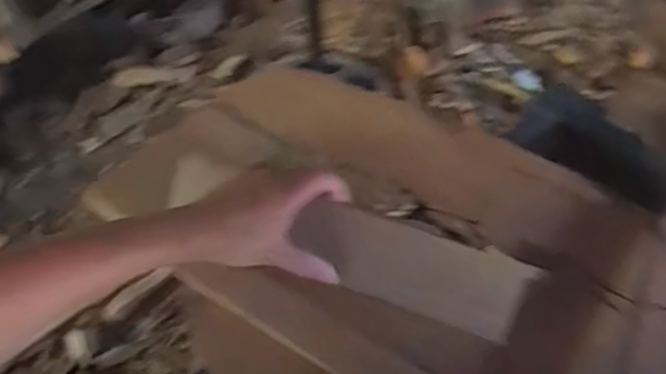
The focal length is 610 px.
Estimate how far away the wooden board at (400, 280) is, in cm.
51.9
